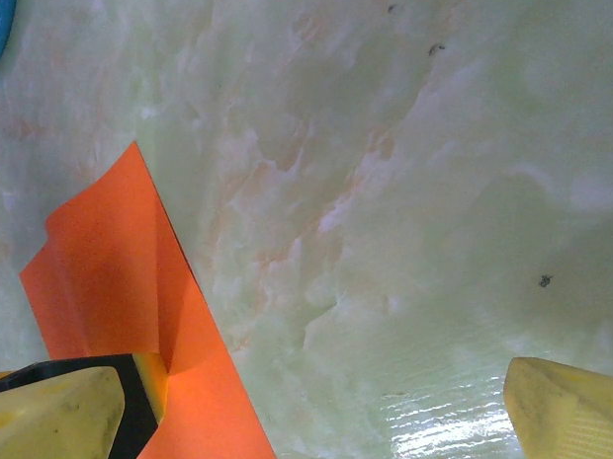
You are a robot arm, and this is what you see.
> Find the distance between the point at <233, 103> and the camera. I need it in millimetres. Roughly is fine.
154
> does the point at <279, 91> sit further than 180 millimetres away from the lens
No
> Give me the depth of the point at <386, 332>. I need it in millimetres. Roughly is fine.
133
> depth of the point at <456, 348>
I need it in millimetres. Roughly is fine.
121
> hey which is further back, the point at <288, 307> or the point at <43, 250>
point at <43, 250>
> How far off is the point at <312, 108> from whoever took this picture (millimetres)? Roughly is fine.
135
